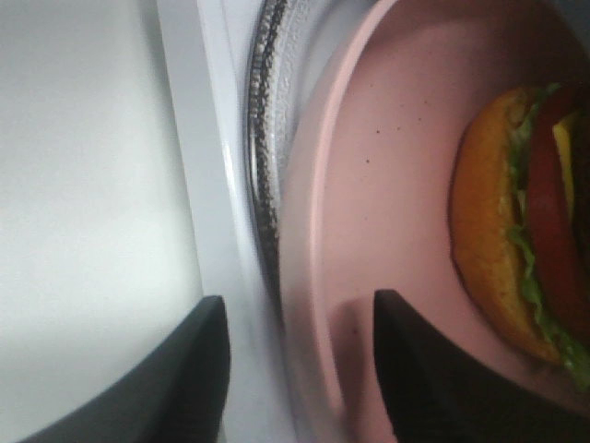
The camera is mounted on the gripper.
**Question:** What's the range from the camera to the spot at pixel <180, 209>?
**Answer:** The depth is 16.6 cm.

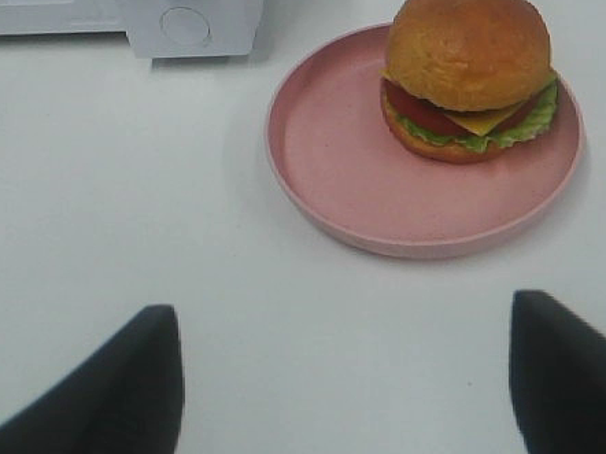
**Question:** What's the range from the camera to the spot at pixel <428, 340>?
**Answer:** The depth is 39.0 cm.

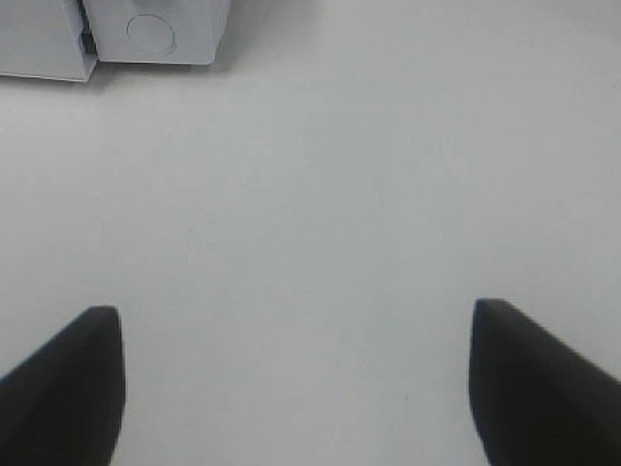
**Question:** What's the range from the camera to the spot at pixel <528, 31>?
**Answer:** The depth is 57.1 cm.

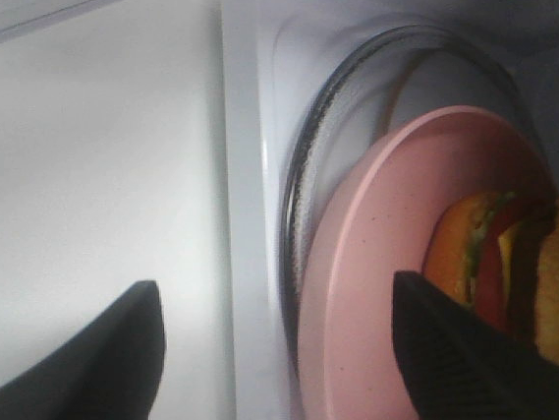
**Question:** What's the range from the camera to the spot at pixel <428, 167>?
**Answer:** The depth is 25.6 cm.

